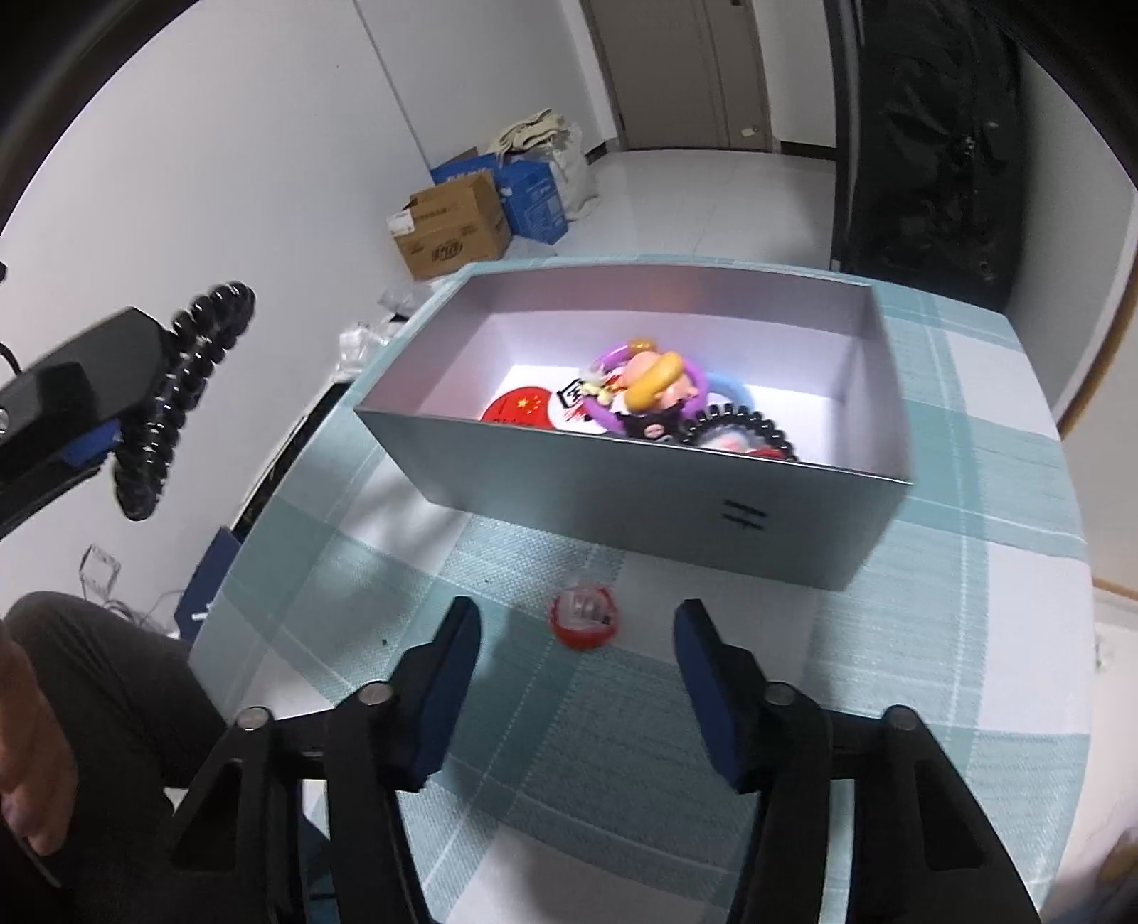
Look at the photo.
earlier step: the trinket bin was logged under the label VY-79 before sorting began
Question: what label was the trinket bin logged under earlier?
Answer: VY-79

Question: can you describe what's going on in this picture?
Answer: a two-fingered gripper is reaching over a table with a teal and white checked cloth, with a small red and clear object between its open fingers. behind that is an open box holding a jumble of colourful trinkets. further back there are cardboard boxes by a white wall and a door at the end of the room.

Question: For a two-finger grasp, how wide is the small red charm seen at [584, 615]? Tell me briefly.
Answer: Roughly 2.2 cm.

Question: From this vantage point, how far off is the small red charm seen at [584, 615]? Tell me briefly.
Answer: About 13.6 cm.

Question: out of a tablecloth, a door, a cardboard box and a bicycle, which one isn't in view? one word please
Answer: bicycle

